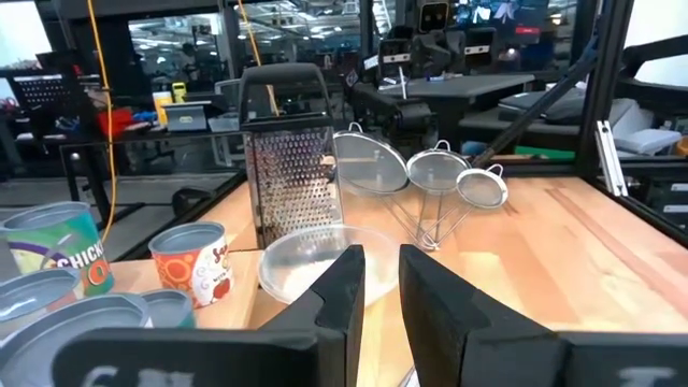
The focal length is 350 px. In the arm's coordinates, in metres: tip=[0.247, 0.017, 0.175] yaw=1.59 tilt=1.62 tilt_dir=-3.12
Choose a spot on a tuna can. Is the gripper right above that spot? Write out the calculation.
Tuna can: pixel (44, 290)
Going straight down, the gripper lands: below the picture
Gap right in the picture ≈ -0.239 m
Gap up in the picture ≈ 0.123 m
Picture right, in the arm's axes = (cos(yaw), sin(yaw)) = (cos(1.59), sin(1.59)) = (-0.019, 1.000)
Picture up, in the arm's axes = (-sin(yaw), cos(yaw)) = (-1.000, -0.019)
Move = gap right × picture right + gap up × picture up = -0.239 × (-0.019, 1.000) + 0.123 × (-1.000, -0.019) = (-0.118, -0.241) m
Goal = tip + move = (0.247, 0.017) + (-0.118, -0.241) = (0.129, -0.224) m
Length of the move = √((-0.118)² + (-0.241)²) = 0.268 m
Lined up (within 0.02 m)? 0.268 ≥ 0.02, so no
